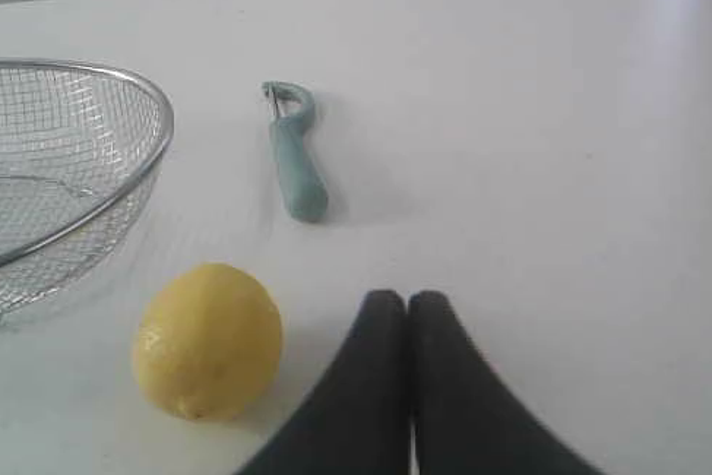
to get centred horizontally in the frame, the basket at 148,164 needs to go right.
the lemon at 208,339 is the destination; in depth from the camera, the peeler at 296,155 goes closer
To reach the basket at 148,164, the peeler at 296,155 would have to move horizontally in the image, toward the left.
